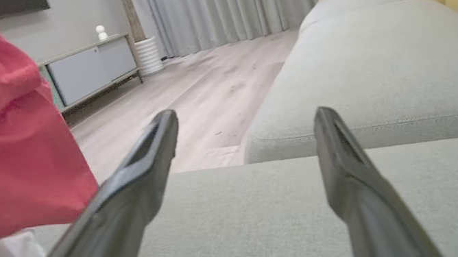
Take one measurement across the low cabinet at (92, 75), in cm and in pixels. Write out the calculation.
Physical size ≈ 35.4 cm
Edge pixels: (82, 49), (99, 93)
Size in the image = sqrt((99 - 82)^2 + (93 - 49)^2) = 47 px
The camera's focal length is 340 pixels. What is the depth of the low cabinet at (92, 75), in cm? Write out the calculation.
Distance = focal length * physical size / size in the image = 340 * 35.4 / 47 = 256.1 cm
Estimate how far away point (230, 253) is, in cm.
29.6
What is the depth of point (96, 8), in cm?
325.9
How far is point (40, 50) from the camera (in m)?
2.629
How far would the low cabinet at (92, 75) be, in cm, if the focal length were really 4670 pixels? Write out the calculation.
Distance = focal length * physical size / size in the image = 4670 * 35.4 / 47 = 3517.4 cm
